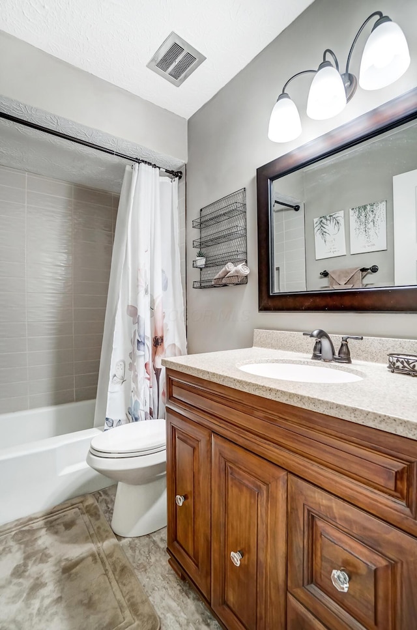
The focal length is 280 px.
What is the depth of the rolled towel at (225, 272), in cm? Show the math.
Endpoints: (231, 262), (214, 285)
Physical size ≈ 16.2 cm
Size in the image = sqrt((231 - 214)^2 + (285 - 262)^2) = 29 px
Distance = focal length * physical size / size in the image = 280 * 16.2 / 29 = 156.4 cm
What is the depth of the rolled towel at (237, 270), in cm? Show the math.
Endpoints: (227, 273), (249, 272)
Physical size ≈ 12.1 cm
Size in the image = sqrt((249 - 227)^2 + (273 - 272)^2) = 22 px
Distance = focal length * physical size / size in the image = 280 * 12.1 / 22 = 154.0 cm
